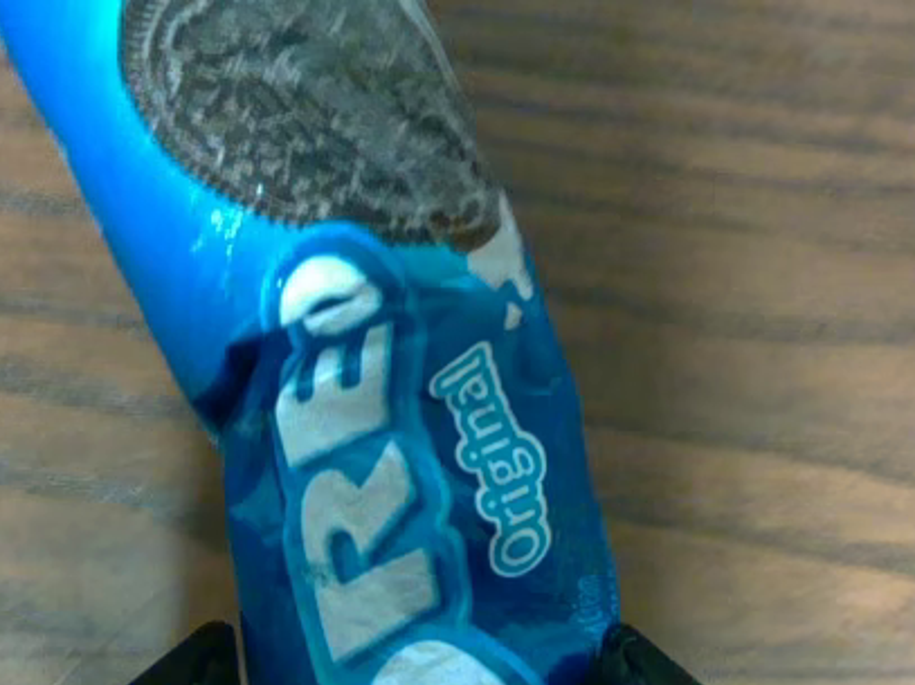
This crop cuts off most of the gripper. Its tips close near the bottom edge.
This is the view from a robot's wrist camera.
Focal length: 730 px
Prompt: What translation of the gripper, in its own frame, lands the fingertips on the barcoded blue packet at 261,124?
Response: left by 1.4 cm, up by 6.5 cm, forward by 0.8 cm

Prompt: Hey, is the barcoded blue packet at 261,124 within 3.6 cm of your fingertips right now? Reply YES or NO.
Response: NO

